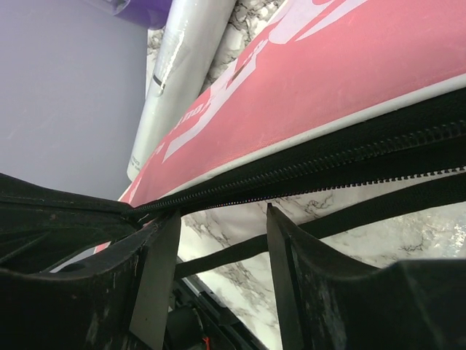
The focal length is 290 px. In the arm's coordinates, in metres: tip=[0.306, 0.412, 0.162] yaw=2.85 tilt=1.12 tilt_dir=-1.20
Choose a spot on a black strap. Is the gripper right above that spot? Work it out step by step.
Black strap: at (445, 191)
Where the gripper would land: (360, 190)
Offset right in the image ≈ 0.060 m
Offset up in the image ≈ 0.005 m
Image right, in the arm's axes = (cos(yaw), sin(yaw)) = (cos(2.85), sin(2.85)) = (-0.958, 0.287)
Image up, in the arm's axes = (-sin(yaw), cos(yaw)) = (-0.287, -0.958)
Move = offset right × image right + offset up × image up = 0.060 × (-0.958, 0.287) + 0.005 × (-0.287, -0.958) = (-0.059, 0.012) m
Goal = tip + move = (0.306, 0.412) + (-0.059, 0.012) = (0.247, 0.424) m
Length of the move = √((-0.059)² + 0.012²) = 0.060 m
Lined up (within 0.02 m)? 0.060 ≥ 0.02, so no
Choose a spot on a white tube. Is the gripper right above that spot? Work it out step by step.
White tube: at (196, 23)
Where the gripper would land: (360, 190)
Offset right in the image ≈ -0.158 m
Offset up in the image ≈ 0.173 m
Image right, in the arm's axes = (cos(yaw), sin(yaw)) = (cos(2.85), sin(2.85)) = (-0.958, 0.287)
Image up, in the arm's axes = (-sin(yaw), cos(yaw)) = (-0.287, -0.958)
Move = offset right × image right + offset up × image up = -0.158 × (-0.958, 0.287) + 0.173 × (-0.287, -0.958) = (0.102, -0.211) m
Goal = tip + move = (0.306, 0.412) + (0.102, -0.211) = (0.408, 0.201) m
Length of the move = √(0.102² + (-0.211)²) = 0.234 m
Lined up (within 0.02 m)? 0.234 ≥ 0.02, so no
